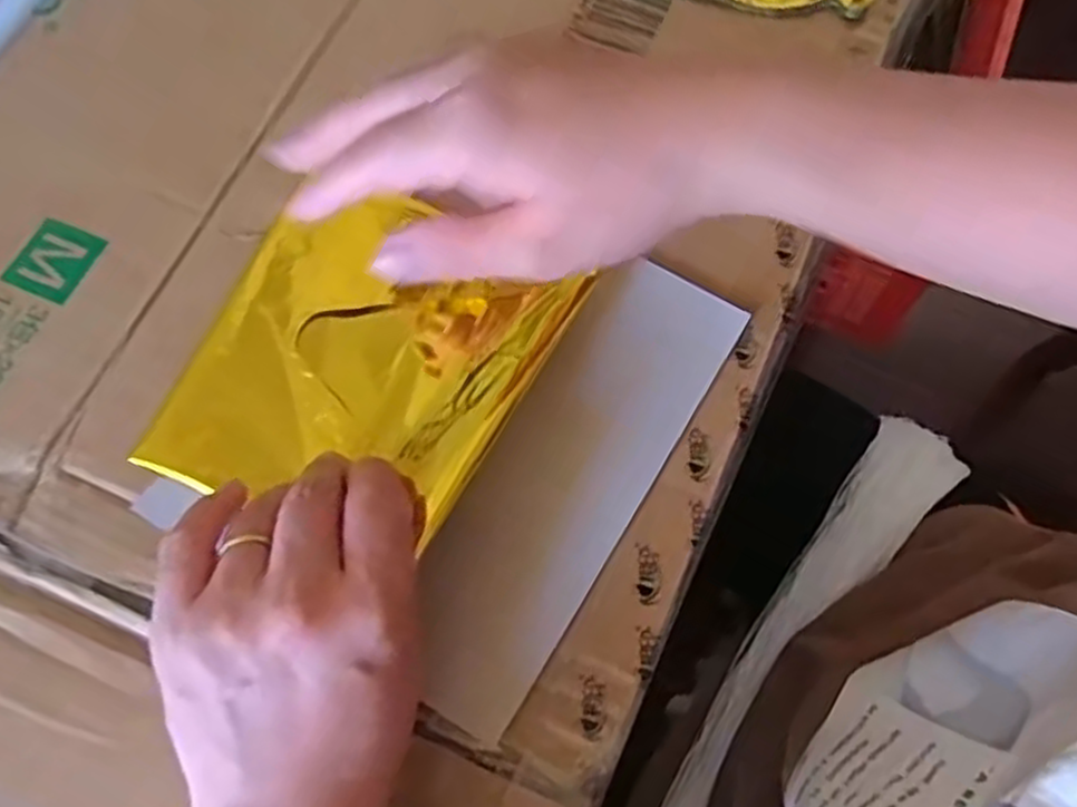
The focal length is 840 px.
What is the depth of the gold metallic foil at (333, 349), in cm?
32.8
